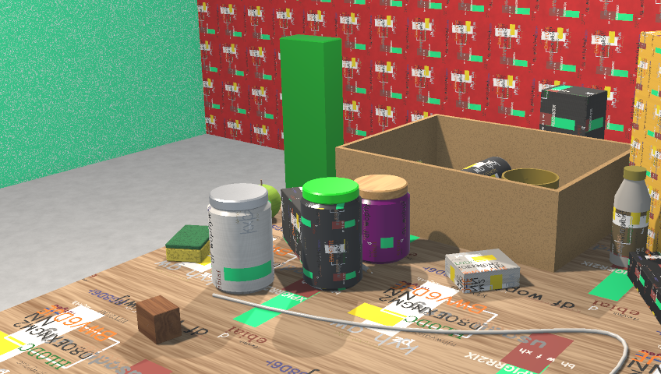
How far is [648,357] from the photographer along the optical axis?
0.968m

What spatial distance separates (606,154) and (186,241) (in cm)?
70.3

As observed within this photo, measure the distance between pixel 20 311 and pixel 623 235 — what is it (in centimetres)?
83.1

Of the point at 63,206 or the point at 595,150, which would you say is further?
the point at 63,206

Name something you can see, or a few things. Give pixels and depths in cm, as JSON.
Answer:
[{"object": "box", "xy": [482, 270], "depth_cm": 113.8}, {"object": "block", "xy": [158, 319], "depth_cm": 101.6}]

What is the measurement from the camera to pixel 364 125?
171.20 inches

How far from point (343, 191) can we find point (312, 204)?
0.045 m

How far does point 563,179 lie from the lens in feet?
4.847

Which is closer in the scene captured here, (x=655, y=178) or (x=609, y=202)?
(x=655, y=178)

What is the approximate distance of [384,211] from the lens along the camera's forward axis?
3.974 feet

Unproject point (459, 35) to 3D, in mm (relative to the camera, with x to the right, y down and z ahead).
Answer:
(584, -687, 3847)

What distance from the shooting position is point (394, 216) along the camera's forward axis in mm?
1218

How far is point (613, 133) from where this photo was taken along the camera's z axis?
11.428ft

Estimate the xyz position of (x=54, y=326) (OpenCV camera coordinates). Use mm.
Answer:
(-350, 176, 1076)

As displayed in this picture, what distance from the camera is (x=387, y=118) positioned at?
4.237 meters

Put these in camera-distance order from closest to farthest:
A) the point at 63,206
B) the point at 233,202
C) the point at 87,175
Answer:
the point at 233,202 → the point at 63,206 → the point at 87,175

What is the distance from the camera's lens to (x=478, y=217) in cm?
125.9

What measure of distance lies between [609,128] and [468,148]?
2.105m
